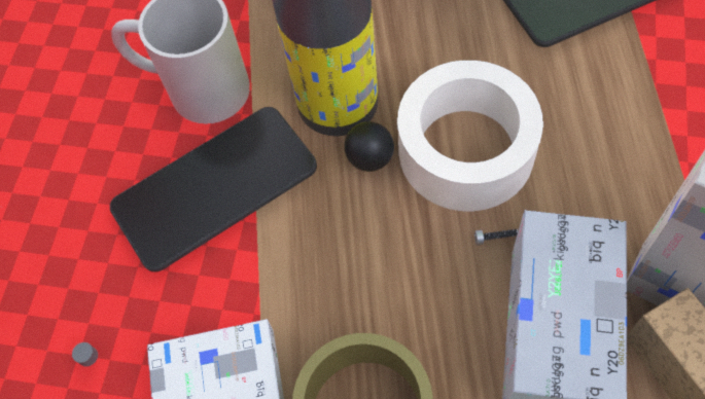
(1) Which has more distance from the camera: the box at column 218, row 383 or point column 159, row 47?
Solution: Point column 159, row 47 is more distant.
(2) Say the depth of the mug at column 198, row 74. Answer in millimetres.
Solution: Somewhere near 618 mm.
(3) depth of point column 642, row 219
Answer in millimetres.
Solution: Approximately 614 mm.
(4) From this vantage point, how far off is point column 207, row 239 (millimetres)?
Solution: Somewhere near 625 mm.
(5) How far off is point column 503, row 207 from the mug at column 198, row 74 (millimetres)?
Solution: approx 259 mm
(6) Guess how far point column 503, row 207 is from the lens. Answer in millimetres.
Solution: Around 626 mm.
(7) What's the straight distance from the box at column 218, row 383 over to point column 598, row 242 (millimetres)?
Solution: Close to 273 mm.
